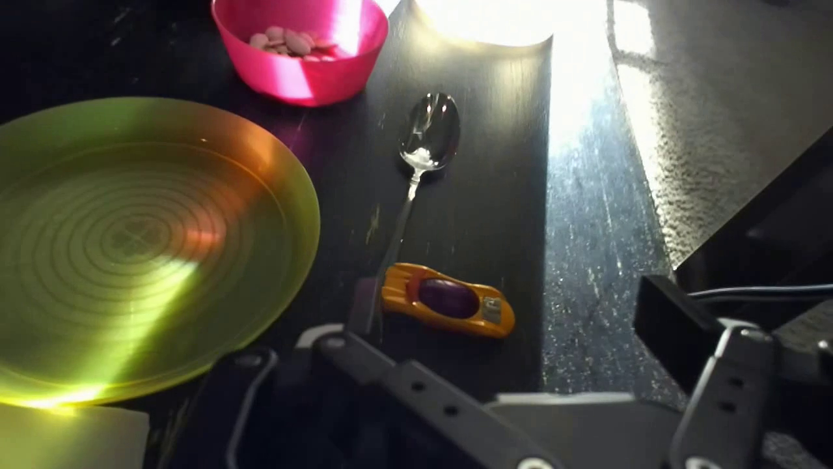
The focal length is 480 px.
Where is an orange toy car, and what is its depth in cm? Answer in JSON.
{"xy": [448, 299], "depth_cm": 25.1}
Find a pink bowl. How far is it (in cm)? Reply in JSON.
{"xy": [305, 81], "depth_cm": 32.3}
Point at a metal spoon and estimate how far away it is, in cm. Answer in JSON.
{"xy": [411, 194], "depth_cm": 31.6}
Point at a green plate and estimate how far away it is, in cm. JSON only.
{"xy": [136, 238], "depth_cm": 25.1}
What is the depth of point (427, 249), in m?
0.294
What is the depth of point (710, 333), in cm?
12.3
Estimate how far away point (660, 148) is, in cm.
129.5
